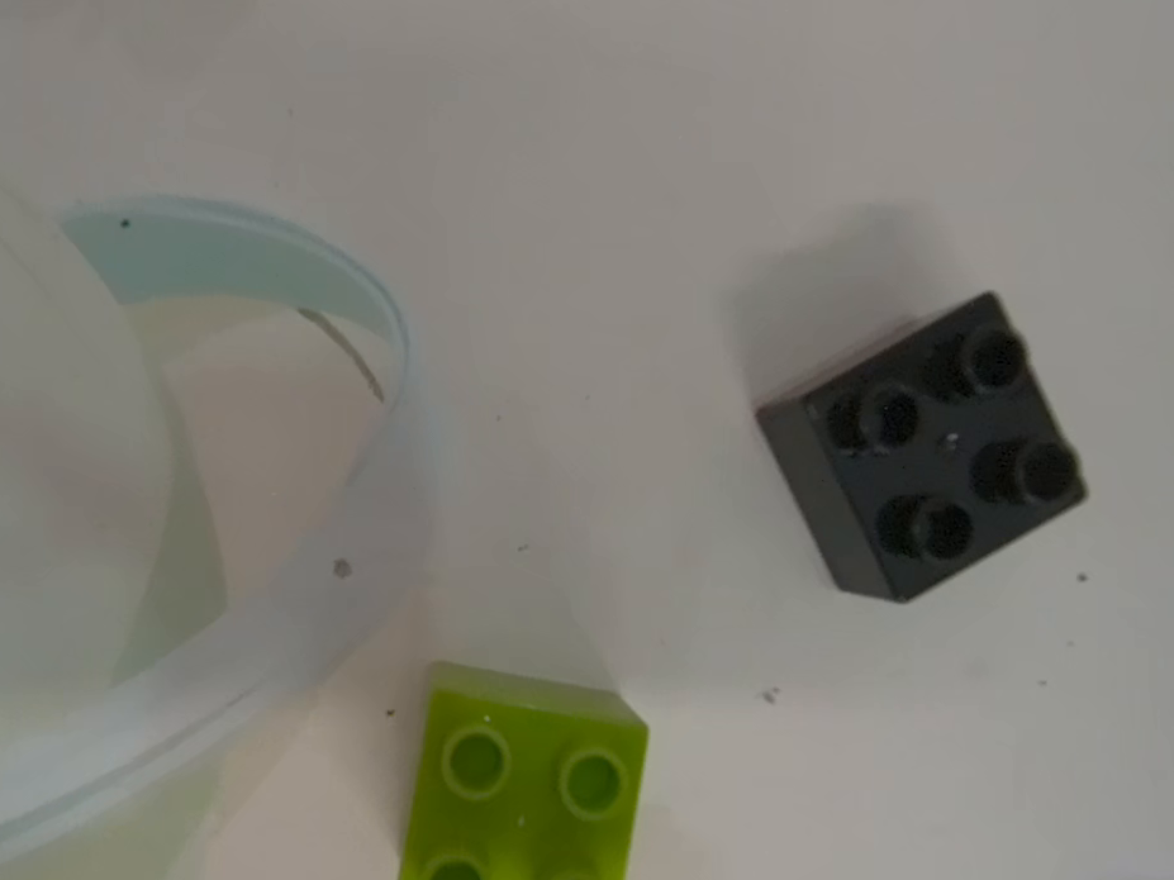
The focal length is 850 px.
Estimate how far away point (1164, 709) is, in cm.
15.0
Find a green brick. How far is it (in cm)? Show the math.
Pixel: (522, 809)
Opposite edges: (413, 791), (633, 828)
Size in pixels = √((633 - 413)² + (828 - 791)²) = 223 px
Real size ≈ 3.3 cm
Distance = focal length · real size / size in pixels = 850 · 3.3 / 223 = 12.6 cm
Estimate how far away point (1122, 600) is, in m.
0.149
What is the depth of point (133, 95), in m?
0.139
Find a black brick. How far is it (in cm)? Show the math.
Pixel: (923, 445)
Opposite edges: (872, 349), (977, 563)
Size in pixels = √((977 - 872)² + (563 - 349)²) = 238 px
Real size ≈ 3.3 cm
Distance = focal length · real size / size in pixels = 850 · 3.3 / 238 = 11.8 cm
